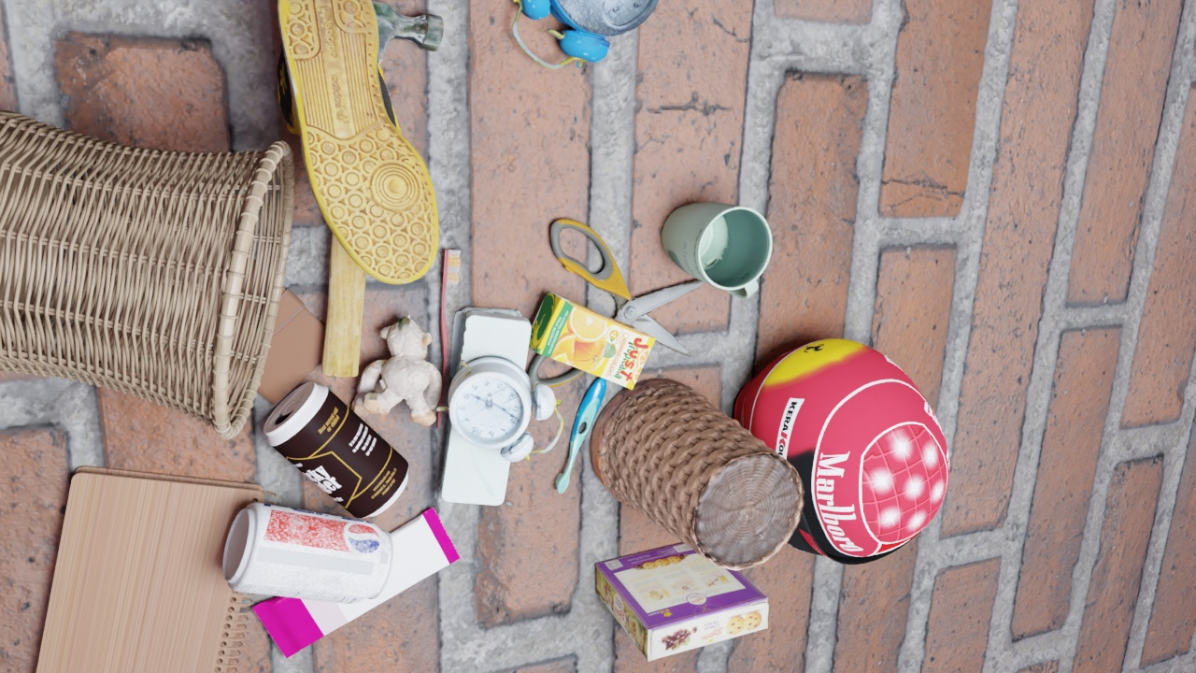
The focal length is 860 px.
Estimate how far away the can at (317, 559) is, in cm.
79.4
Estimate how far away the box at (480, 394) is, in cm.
85.9
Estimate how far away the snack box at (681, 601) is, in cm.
95.3
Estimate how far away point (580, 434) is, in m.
0.923
